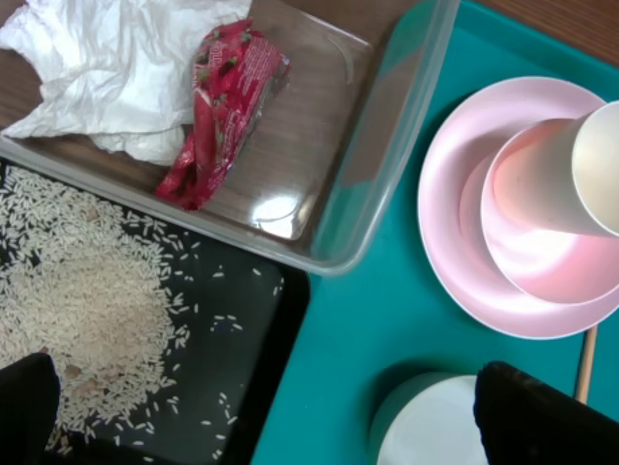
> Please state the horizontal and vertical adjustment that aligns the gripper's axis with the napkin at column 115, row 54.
You'd move 0.09m left and 0.05m up.
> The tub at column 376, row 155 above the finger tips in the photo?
Yes.
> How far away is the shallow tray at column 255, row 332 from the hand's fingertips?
Close to 0.21m.
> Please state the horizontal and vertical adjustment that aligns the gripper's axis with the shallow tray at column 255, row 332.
Go 0.01m left and 0.13m down.
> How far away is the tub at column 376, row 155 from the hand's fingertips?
Close to 0.17m.
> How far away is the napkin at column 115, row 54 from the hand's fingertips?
Close to 0.23m.
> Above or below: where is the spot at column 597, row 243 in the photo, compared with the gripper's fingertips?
The spot at column 597, row 243 appears above the gripper's fingertips in the photo.
